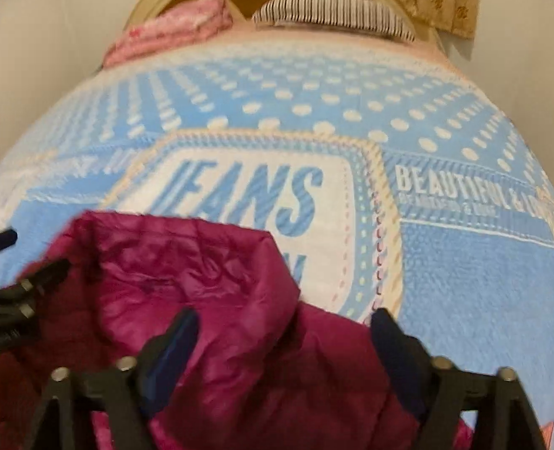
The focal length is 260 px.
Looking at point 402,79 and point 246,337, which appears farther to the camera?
point 402,79

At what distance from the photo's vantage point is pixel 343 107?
0.346 meters

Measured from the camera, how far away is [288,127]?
31.3cm

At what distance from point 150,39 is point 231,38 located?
363mm

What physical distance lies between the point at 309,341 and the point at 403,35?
109.9cm

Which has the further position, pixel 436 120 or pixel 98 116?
pixel 98 116

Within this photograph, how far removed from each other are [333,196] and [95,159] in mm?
346

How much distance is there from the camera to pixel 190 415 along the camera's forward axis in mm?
108

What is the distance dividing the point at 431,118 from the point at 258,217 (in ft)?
1.080

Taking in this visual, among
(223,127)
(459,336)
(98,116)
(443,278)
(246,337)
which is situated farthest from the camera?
(98,116)

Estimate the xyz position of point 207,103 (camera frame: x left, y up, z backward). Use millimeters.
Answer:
(111, 195, -375)

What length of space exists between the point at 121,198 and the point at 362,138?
0.290 meters

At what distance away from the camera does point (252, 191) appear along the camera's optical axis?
24.6 cm

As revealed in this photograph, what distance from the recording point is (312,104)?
1.152 feet

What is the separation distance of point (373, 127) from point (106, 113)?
52.2 cm

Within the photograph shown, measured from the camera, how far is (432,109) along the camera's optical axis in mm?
357

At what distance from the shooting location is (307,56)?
522 millimetres

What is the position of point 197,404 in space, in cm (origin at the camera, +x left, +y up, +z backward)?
(4.4, -9.6, -11.1)

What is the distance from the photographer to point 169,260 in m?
0.180

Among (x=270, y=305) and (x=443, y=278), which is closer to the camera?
(x=270, y=305)

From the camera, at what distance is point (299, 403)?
0.118 meters

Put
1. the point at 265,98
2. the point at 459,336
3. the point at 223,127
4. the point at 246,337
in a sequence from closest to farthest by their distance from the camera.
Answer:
1. the point at 246,337
2. the point at 459,336
3. the point at 223,127
4. the point at 265,98

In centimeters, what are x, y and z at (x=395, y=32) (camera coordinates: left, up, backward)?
(-44.3, 74.8, -71.6)
